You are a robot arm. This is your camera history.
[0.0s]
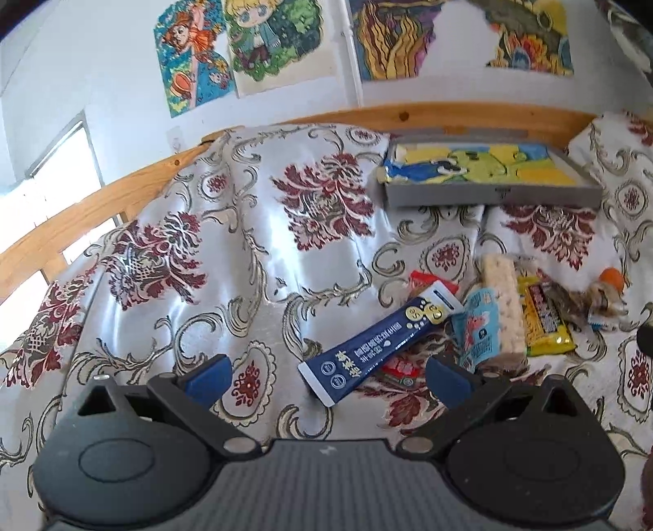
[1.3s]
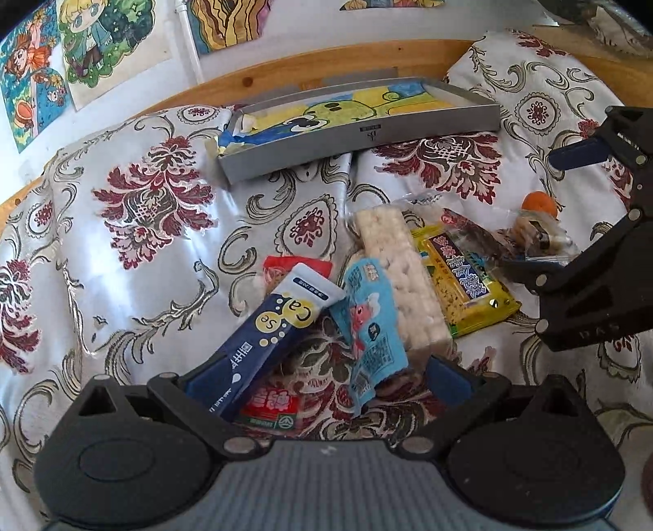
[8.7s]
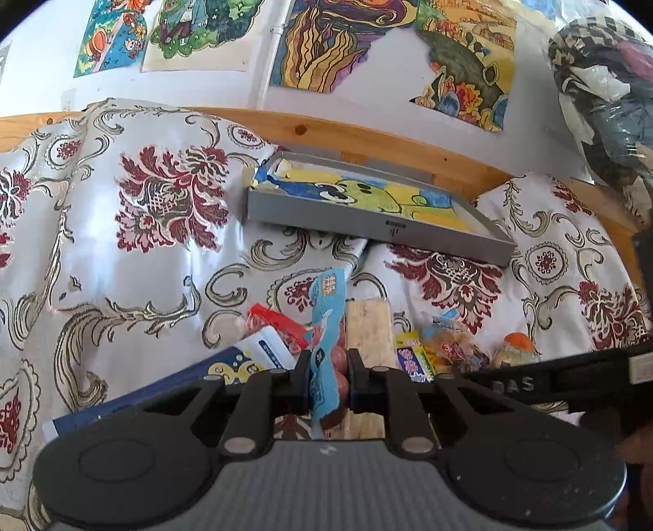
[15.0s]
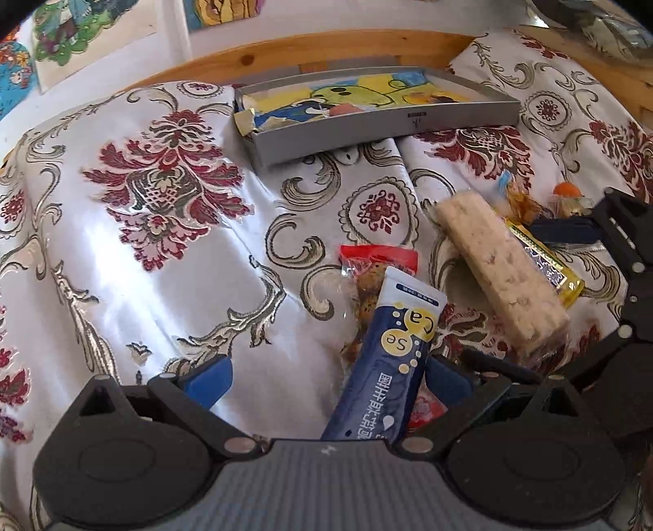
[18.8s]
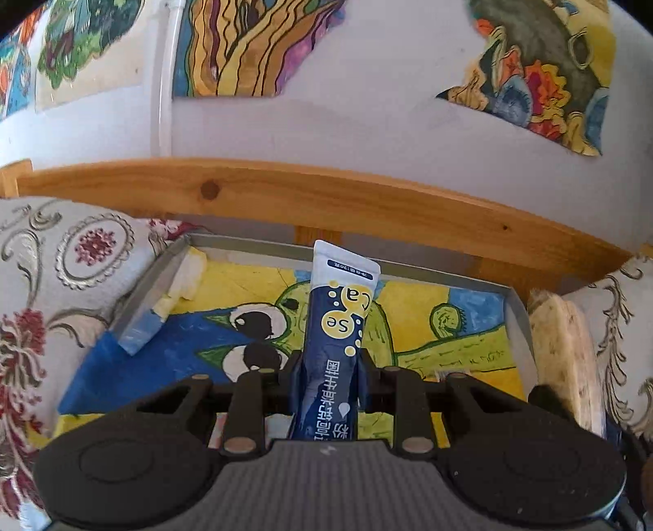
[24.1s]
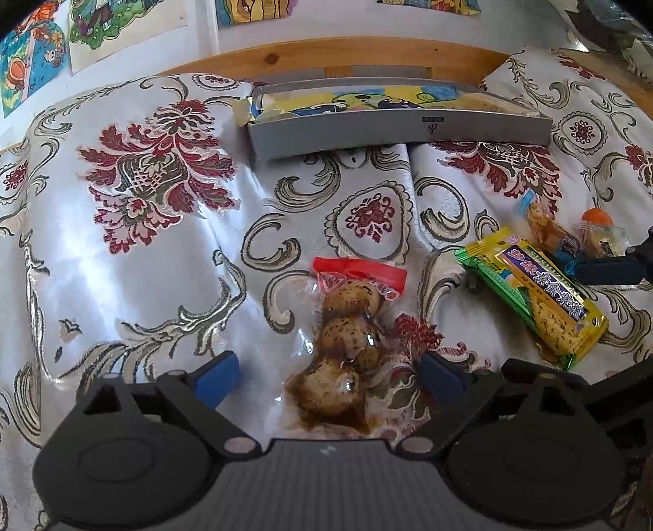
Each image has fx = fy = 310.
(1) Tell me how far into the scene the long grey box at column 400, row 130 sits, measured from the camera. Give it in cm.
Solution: 25.0
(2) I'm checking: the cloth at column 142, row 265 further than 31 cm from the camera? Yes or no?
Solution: no
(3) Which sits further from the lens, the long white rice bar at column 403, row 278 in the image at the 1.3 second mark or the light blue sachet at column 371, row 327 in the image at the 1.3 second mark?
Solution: long white rice bar
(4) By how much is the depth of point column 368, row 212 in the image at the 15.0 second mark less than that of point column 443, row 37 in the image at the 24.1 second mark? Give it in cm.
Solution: 19.0
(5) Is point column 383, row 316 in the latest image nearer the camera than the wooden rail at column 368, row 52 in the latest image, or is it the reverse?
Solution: point column 383, row 316 in the latest image
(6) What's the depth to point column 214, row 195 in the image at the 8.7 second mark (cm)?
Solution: 32.0
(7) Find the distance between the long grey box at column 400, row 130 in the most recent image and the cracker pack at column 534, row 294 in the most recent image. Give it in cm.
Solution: 18.7
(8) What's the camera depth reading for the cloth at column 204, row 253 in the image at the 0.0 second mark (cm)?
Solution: 37.3
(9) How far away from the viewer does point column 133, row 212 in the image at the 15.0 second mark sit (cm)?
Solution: 19.7
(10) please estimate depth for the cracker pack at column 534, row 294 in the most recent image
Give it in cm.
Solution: 15.3
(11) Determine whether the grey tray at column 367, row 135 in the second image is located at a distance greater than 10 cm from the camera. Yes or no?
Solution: yes
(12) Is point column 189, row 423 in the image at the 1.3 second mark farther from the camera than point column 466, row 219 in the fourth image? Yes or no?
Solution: no
